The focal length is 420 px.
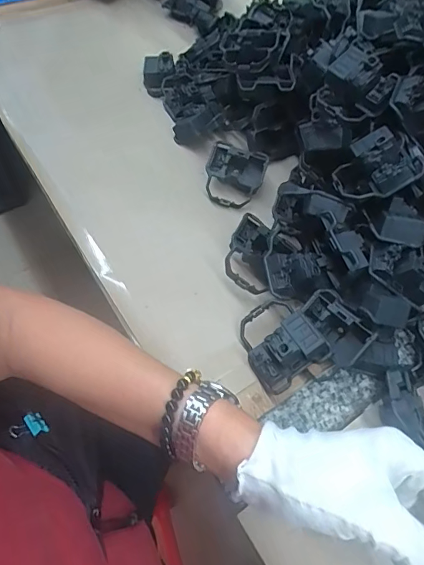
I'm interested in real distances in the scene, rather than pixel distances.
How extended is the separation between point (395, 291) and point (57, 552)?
13.00 inches

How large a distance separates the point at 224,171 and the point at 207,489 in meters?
0.76

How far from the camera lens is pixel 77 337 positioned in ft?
1.02

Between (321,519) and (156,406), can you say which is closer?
(321,519)

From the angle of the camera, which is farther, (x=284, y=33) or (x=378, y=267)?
(x=284, y=33)

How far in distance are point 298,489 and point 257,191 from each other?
0.35 m

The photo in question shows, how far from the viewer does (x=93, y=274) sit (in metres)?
0.45

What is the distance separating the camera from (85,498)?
0.34 meters

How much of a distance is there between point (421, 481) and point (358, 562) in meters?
0.14

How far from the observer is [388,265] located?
381 millimetres

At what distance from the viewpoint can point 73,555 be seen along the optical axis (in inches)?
10.94

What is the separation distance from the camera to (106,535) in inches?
13.28

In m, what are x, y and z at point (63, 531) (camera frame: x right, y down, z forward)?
(-0.094, 0.158, 0.280)

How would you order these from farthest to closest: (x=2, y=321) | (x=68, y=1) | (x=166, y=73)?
(x=68, y=1) > (x=166, y=73) > (x=2, y=321)

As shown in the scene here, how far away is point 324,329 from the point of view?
412 mm

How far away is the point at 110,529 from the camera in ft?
1.14

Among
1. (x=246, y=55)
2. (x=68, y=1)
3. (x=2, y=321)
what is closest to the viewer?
(x=2, y=321)

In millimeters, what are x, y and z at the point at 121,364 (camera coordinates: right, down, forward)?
(-62, 56, 298)

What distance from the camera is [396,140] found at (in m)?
0.40

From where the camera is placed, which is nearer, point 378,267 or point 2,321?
point 2,321

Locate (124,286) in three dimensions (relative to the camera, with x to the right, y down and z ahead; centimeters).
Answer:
(-9.2, 0.4, 45.3)

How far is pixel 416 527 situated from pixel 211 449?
11.6 cm

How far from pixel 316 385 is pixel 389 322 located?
9.0 cm
